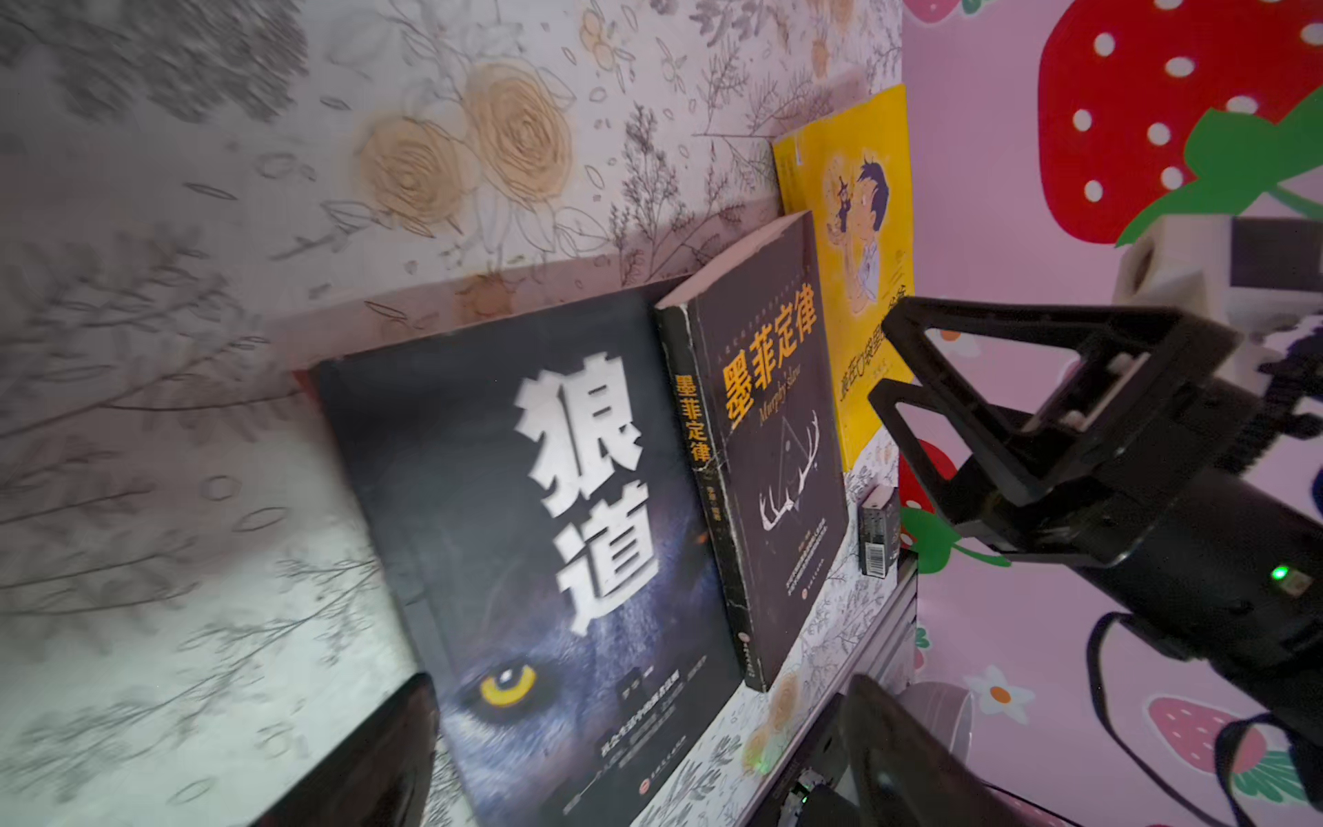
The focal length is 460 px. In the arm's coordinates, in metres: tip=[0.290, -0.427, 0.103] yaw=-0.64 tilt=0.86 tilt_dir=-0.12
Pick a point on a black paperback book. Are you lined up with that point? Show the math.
Black paperback book: pixel (507, 432)
Going straight down, the gripper lands at: (483, 588)
Gap right in the picture ≈ 0.009 m
Gap up in the picture ≈ 0.045 m
Picture right, in the arm's axes = (cos(yaw), sin(yaw)) = (cos(-0.64), sin(-0.64)) = (0.802, -0.597)
Picture up, in the arm's axes = (-sin(yaw), cos(yaw)) = (0.597, 0.802)
Move = gap right × picture right + gap up × picture up = 0.009 × (0.802, -0.597) + 0.045 × (0.597, 0.802) = (0.034, 0.031) m
Goal = tip + move = (0.290, -0.427) + (0.034, 0.031) = (0.324, -0.396) m
Distance to move = √(0.034² + 0.031²) = 0.046 m
Lined up (within 0.02 m)? 0.046 ≥ 0.02, so no
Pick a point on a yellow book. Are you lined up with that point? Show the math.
Yellow book: pixel (843, 159)
Going straight down, the gripper lands at: (483, 588)
Gap right in the picture ≈ 0.230 m
Gap up in the picture ≈ 0.188 m
Picture right, in the arm's axes = (cos(yaw), sin(yaw)) = (cos(-0.64), sin(-0.64)) = (0.802, -0.597)
Picture up, in the arm's axes = (-sin(yaw), cos(yaw)) = (0.597, 0.802)
Move = gap right × picture right + gap up × picture up = 0.230 × (0.802, -0.597) + 0.188 × (0.597, 0.802) = (0.297, 0.013) m
Goal = tip + move = (0.290, -0.427) + (0.297, 0.013) = (0.587, -0.414) m
Distance to move = √(0.297² + 0.013²) = 0.297 m
Lined up (within 0.02 m)? 0.297 ≥ 0.02, so no
